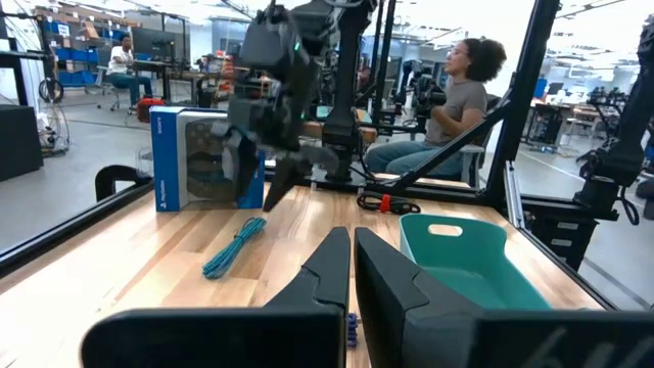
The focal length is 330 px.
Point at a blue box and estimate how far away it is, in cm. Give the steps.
Position in the image: (196, 188)
Opposite edges: (206, 109), (210, 206)
Size in pixels = sqrt((210 - 206)^2 + (206 - 109)^2) = 97 px
Physical size ≈ 16.7 cm
Distance from the camera = focal length * physical size / size in pixels = 330 * 16.7 / 97 = 56.8 cm
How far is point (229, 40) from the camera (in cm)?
441.9
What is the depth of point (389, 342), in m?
0.068
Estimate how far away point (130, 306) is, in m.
0.340
